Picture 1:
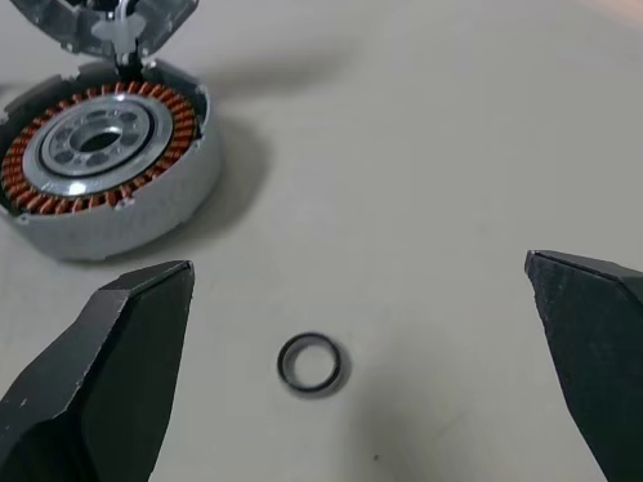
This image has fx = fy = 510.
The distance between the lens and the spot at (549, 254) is 0.10 m.
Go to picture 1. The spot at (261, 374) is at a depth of 0.16 m.
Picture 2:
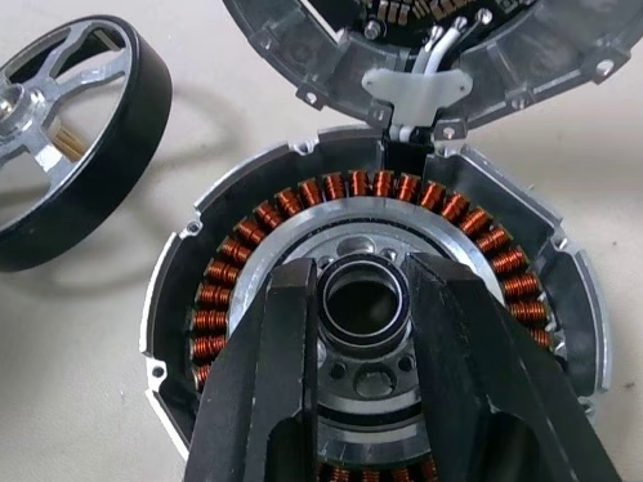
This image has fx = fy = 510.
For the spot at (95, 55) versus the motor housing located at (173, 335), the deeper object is the spot at (95, 55).
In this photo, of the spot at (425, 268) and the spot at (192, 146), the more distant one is the spot at (192, 146).
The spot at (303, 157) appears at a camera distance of 0.12 m.
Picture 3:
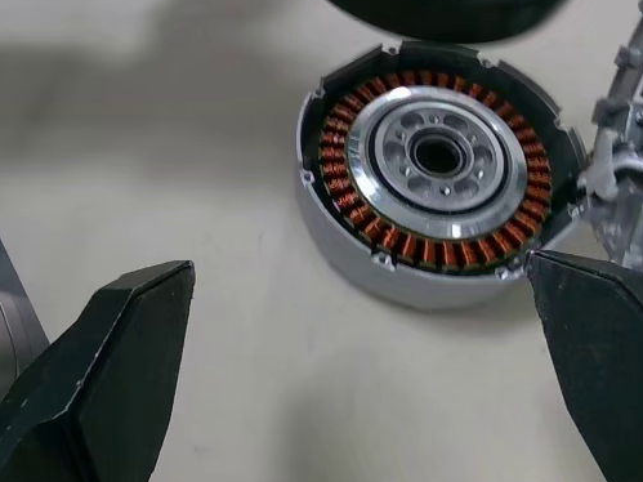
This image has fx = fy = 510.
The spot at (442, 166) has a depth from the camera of 0.17 m.
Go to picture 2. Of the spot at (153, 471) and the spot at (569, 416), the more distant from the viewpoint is the spot at (153, 471).
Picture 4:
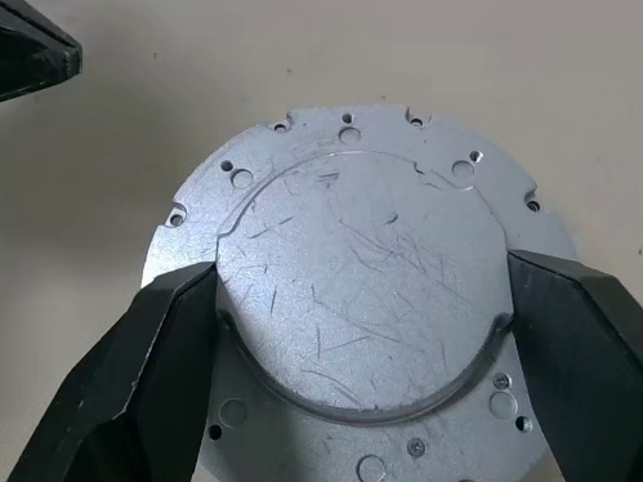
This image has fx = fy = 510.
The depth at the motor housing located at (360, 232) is 0.10 m.
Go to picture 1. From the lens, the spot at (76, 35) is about 0.21 m away.
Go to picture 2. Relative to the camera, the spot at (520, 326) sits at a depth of 0.08 m.
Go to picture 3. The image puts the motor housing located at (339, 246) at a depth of 0.17 m.
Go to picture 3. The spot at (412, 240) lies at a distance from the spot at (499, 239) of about 0.03 m.
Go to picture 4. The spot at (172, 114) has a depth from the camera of 0.16 m.
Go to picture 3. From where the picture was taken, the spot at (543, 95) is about 0.18 m away.
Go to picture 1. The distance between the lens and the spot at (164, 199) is 0.18 m.
